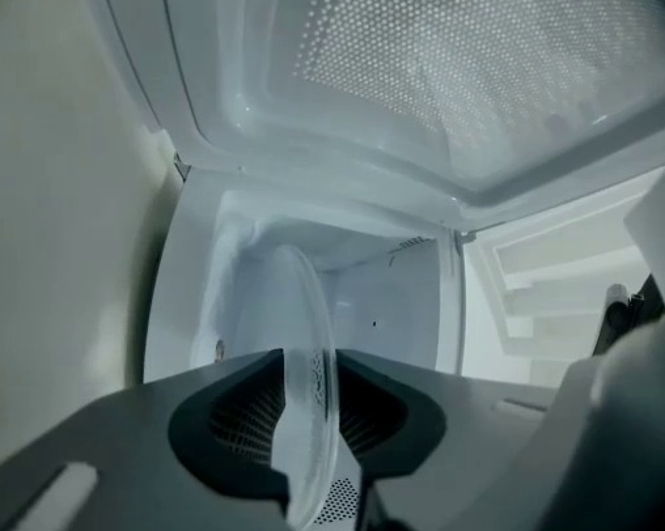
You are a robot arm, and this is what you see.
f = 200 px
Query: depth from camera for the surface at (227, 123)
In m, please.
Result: 0.074
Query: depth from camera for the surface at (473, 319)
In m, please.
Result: 0.718
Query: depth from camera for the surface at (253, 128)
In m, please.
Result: 0.082
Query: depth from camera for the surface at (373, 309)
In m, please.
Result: 0.258
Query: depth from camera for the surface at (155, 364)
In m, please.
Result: 0.091
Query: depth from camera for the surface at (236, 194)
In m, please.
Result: 0.111
